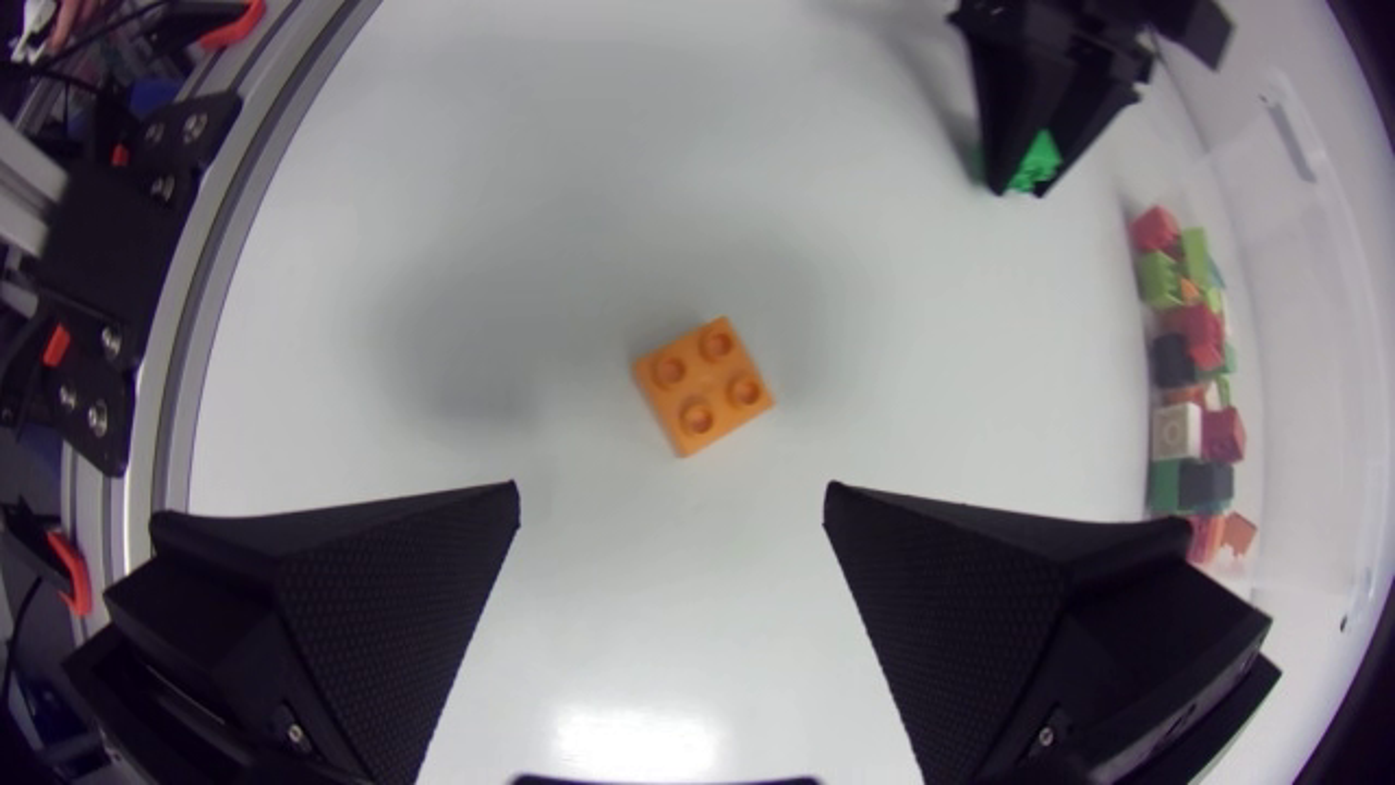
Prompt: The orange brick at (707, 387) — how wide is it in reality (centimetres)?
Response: 3 cm.

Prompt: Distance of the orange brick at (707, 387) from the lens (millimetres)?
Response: 145 mm.

